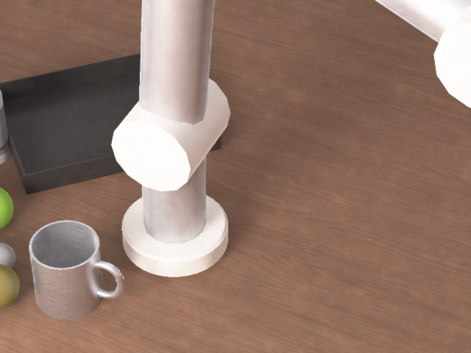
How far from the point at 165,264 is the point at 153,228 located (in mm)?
50

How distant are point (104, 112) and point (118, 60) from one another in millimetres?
94

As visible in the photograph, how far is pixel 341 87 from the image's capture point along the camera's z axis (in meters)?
2.060

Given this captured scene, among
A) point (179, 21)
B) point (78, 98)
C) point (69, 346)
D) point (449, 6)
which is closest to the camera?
point (449, 6)

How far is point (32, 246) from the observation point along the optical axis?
1.680 metres

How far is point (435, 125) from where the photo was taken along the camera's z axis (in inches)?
78.55

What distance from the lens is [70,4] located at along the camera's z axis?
222.0 cm

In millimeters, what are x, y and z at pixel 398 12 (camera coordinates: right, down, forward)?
(163, -164, 1351)

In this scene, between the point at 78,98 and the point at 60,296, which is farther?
the point at 78,98

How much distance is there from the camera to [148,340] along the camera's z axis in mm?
1681

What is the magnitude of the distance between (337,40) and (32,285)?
0.684 m

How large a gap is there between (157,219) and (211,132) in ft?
0.491

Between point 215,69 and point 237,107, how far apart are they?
3.91 inches

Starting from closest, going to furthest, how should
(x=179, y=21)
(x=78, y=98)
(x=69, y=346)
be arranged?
(x=179, y=21)
(x=69, y=346)
(x=78, y=98)

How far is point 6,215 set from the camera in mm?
1797

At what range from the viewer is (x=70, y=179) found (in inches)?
74.31

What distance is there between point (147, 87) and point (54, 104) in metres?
0.452

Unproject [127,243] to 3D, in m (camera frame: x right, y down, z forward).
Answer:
(-0.141, 0.087, 1.765)

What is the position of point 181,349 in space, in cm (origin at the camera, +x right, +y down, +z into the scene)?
(-6.7, 21.4, 167.1)

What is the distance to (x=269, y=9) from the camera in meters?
2.211

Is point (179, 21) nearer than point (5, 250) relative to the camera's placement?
Yes

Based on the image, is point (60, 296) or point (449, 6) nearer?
point (449, 6)

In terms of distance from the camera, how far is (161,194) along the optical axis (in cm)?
170.3
